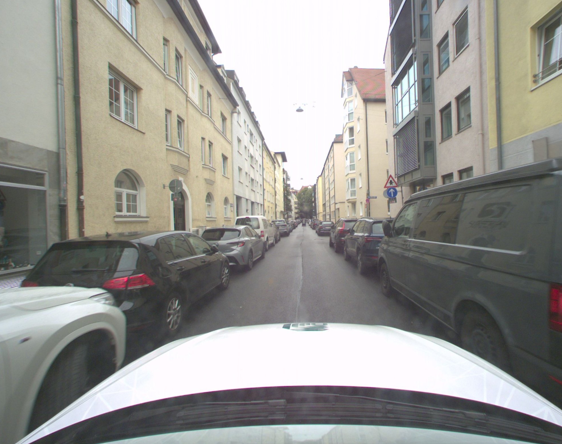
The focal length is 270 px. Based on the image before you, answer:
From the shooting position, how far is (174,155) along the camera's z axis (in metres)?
12.9

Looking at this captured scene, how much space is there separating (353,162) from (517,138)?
22.9 meters

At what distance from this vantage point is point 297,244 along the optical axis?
1679 cm

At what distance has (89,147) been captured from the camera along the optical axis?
321 inches

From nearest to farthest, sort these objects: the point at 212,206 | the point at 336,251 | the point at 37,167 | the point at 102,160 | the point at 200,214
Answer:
the point at 37,167 → the point at 102,160 → the point at 336,251 → the point at 200,214 → the point at 212,206

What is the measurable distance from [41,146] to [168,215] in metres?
6.10

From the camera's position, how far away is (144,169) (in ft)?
35.5

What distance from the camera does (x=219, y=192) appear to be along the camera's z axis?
65.8 feet

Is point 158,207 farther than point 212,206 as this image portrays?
No

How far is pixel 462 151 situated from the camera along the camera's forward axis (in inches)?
362

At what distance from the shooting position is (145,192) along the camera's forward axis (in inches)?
426

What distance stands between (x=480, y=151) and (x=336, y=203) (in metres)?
39.0

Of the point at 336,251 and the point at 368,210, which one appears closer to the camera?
the point at 336,251

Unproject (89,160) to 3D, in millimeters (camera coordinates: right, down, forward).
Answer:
(-5326, -1703, 8143)

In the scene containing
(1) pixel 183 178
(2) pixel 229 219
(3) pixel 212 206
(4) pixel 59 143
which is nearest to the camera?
(4) pixel 59 143

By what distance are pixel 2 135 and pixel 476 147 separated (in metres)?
12.2

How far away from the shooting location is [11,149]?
19.9ft

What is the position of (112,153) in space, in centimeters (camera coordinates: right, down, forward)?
(-527, -213, 909)

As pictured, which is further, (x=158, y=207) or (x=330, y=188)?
(x=330, y=188)

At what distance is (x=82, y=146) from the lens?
25.7 ft

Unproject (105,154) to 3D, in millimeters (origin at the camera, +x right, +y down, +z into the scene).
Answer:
(-5264, -2011, 8729)

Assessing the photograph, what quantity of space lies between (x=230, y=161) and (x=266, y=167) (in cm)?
2263

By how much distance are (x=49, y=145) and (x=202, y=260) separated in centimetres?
514
